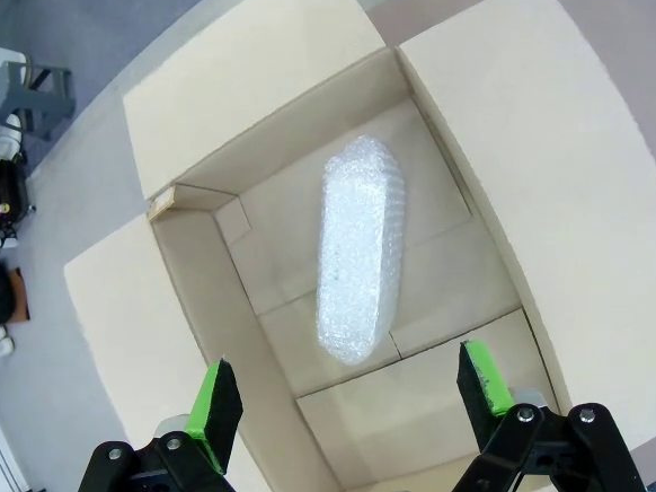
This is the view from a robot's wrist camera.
Checking the surface at [76, 436] against the surface at [205, 245], the farther from the camera turns out to be the surface at [76, 436].
The camera is separated from the surface at [600, 381] by 225 mm.
In camera coordinates, the surface at [503, 436] has a depth of 84 mm.
